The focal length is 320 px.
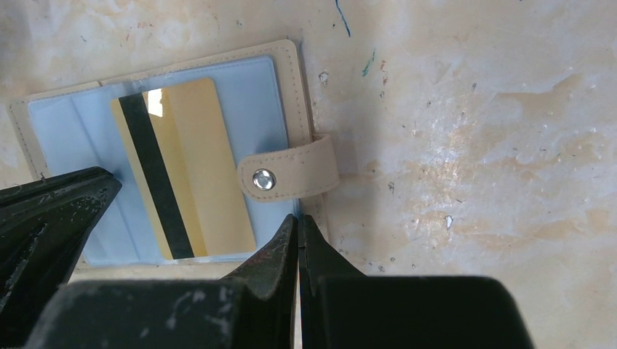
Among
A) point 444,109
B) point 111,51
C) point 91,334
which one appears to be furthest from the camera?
point 111,51

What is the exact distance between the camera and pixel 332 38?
13.0 cm

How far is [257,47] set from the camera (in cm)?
13.5

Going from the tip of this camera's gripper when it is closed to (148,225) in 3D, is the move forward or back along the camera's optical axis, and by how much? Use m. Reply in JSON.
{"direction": "forward", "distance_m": 0.020}

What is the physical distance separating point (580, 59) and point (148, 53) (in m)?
0.180

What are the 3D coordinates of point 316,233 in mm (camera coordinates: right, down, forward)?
(3, 21, 114)

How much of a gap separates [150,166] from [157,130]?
0.064 ft

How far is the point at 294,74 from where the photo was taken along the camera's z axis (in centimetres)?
13.3

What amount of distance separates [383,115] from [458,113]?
0.030 m

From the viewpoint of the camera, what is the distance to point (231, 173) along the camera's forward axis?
5.92 inches

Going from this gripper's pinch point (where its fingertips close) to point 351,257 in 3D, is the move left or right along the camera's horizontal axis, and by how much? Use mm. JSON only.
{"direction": "right", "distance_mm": 25}

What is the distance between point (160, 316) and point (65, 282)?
15.6 cm

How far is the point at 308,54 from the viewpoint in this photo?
0.439 ft

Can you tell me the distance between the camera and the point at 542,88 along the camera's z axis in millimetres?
120

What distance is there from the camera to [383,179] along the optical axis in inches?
5.61

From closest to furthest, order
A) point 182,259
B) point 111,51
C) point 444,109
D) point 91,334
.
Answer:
point 91,334
point 444,109
point 111,51
point 182,259

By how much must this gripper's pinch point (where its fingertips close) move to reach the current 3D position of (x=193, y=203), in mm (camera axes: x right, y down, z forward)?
(-54, -7, 9)

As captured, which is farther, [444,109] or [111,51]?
[111,51]

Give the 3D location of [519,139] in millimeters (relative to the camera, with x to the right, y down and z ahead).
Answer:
(86, -15, 126)

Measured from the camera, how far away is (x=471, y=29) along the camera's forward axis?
119 millimetres

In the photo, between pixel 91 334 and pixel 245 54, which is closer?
pixel 91 334

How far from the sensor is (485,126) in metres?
0.128

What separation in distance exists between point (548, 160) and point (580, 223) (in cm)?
3.1

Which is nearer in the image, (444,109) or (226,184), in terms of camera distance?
(444,109)

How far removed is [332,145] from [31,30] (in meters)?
0.163

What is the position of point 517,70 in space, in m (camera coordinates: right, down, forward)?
(0.080, -0.041, 0.120)

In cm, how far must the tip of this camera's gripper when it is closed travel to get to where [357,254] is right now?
3.4
